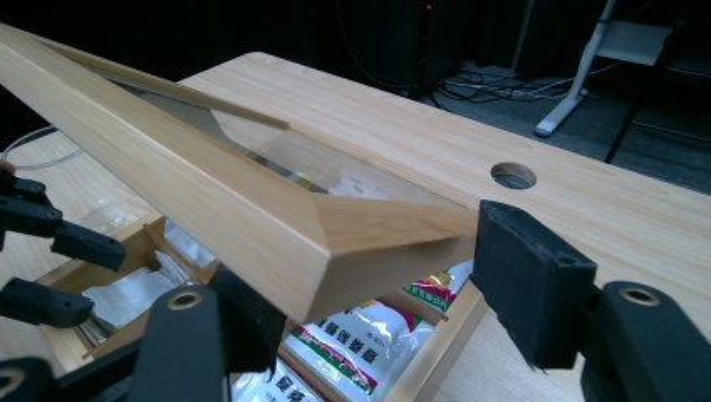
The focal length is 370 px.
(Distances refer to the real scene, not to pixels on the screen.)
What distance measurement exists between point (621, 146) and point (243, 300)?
1.831m

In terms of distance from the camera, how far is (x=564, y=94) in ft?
6.043

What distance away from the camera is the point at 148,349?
0.054 metres

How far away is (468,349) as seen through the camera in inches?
10.30

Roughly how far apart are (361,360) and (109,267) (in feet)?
0.555

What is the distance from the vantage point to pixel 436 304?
213 mm

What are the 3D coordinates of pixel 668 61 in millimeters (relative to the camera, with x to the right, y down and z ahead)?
(1049, -471, 1208)

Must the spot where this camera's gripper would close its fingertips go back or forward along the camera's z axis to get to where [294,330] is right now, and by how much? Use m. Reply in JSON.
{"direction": "forward", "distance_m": 0.096}

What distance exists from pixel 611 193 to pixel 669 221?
0.177 ft

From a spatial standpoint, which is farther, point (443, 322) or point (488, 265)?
point (443, 322)

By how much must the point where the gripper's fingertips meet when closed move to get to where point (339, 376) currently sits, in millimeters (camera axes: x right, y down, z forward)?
(-16, 81, 74)

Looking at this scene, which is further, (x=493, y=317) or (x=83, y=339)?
(x=493, y=317)

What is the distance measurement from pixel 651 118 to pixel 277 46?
1.697m

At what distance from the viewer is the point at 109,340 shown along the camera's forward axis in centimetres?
19.9

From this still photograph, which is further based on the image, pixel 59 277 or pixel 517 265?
pixel 59 277

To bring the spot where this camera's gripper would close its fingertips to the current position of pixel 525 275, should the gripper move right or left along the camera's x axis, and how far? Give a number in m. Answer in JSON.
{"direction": "right", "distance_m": 0.027}

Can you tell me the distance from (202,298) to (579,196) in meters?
0.404

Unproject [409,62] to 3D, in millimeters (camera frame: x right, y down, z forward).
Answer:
(257, -641, 1669)

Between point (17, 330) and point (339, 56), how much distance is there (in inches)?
67.47

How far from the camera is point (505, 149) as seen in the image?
1.427ft

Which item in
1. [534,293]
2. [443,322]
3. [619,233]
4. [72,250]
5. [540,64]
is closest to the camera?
[534,293]

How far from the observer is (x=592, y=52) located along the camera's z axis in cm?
157.7

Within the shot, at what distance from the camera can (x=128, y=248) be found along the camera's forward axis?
25.5cm

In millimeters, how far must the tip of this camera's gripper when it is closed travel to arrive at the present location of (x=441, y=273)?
127

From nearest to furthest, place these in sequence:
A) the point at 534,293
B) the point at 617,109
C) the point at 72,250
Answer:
the point at 534,293
the point at 72,250
the point at 617,109

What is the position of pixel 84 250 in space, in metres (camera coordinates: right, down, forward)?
(-0.165, 0.030, 0.221)

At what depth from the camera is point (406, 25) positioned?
1.569 metres
